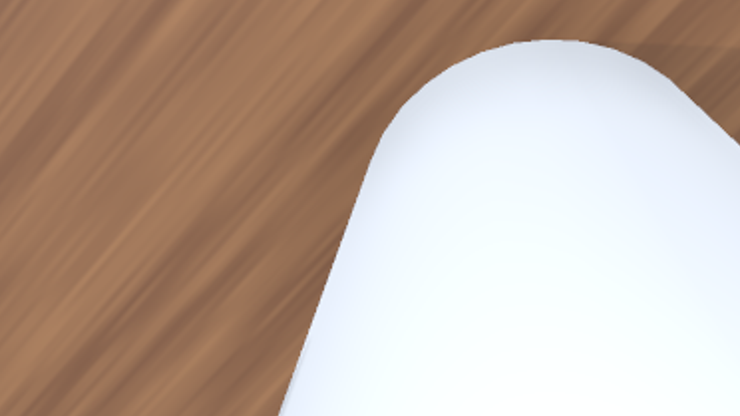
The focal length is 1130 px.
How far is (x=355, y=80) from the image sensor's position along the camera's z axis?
0.158 metres

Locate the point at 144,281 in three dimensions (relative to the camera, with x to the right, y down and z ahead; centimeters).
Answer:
(-3.4, 1.1, 17.4)

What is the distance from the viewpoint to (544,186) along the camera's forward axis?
10.0 centimetres

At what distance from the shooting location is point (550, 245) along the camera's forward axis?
0.288 feet

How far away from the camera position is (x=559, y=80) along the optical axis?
133 mm

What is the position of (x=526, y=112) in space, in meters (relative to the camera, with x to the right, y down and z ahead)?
(0.017, -0.010, 0.123)

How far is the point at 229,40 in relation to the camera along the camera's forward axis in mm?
156

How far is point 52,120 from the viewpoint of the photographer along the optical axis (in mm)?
162

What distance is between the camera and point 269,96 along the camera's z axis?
0.159 metres

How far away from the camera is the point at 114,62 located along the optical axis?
0.518 feet
